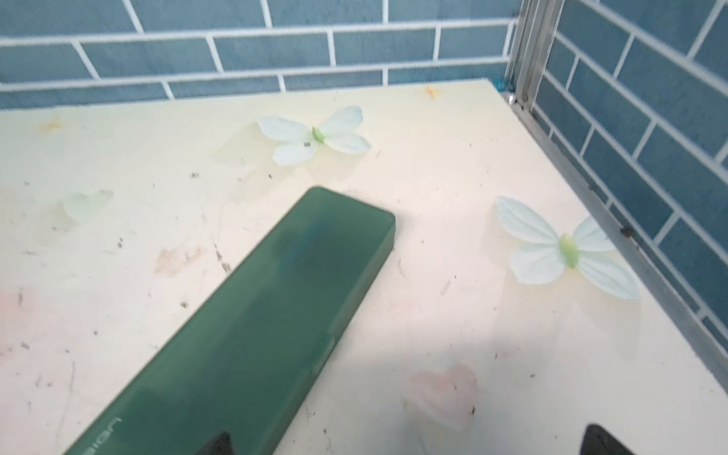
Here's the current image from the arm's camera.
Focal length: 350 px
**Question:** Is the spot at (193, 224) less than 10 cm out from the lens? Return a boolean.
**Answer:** false

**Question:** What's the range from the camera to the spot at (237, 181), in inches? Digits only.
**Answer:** 12.1

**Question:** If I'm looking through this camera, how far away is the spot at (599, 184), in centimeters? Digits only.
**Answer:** 34.7

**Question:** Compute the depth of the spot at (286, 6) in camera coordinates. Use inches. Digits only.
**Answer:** 14.4

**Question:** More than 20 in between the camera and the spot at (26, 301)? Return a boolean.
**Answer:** false

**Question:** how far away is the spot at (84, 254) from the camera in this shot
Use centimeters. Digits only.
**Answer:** 26.0

